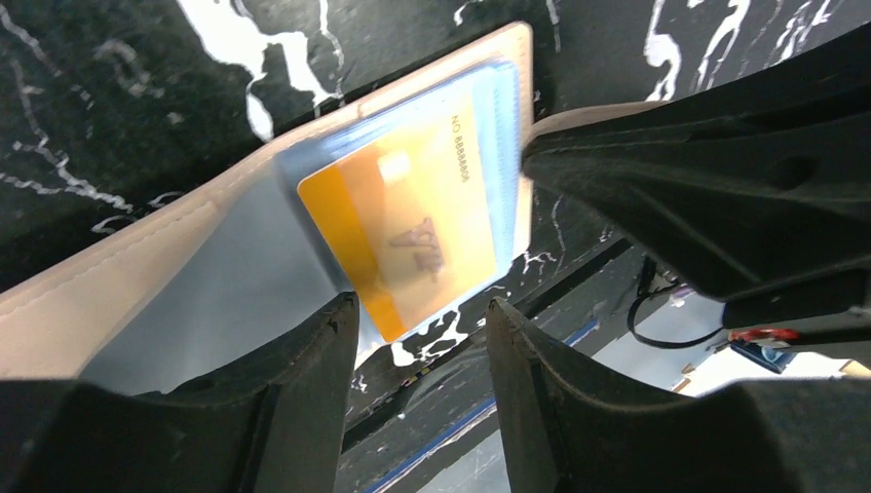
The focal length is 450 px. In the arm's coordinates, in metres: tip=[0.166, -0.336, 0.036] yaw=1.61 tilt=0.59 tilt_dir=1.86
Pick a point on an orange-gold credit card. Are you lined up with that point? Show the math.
Orange-gold credit card: at (394, 200)
Going straight down, the gripper lands at: (404, 283)
Gap right in the image ≈ -0.001 m
Gap up in the image ≈ 0.035 m
Image right, in the arm's axes = (cos(yaw), sin(yaw)) = (cos(1.61), sin(1.61)) = (-0.039, 0.999)
Image up, in the arm's axes = (-sin(yaw), cos(yaw)) = (-0.999, -0.039)
Move = gap right × image right + gap up × image up = -0.001 × (-0.039, 0.999) + 0.035 × (-0.999, -0.039) = (-0.035, -0.002) m
Target = tip + move = (0.166, -0.336) + (-0.035, -0.002) = (0.131, -0.338) m
Distance to move = √((-0.035)² + (-0.002)²) = 0.035 m
Lined up (within 0.02 m)? 0.035 ≥ 0.02, so no
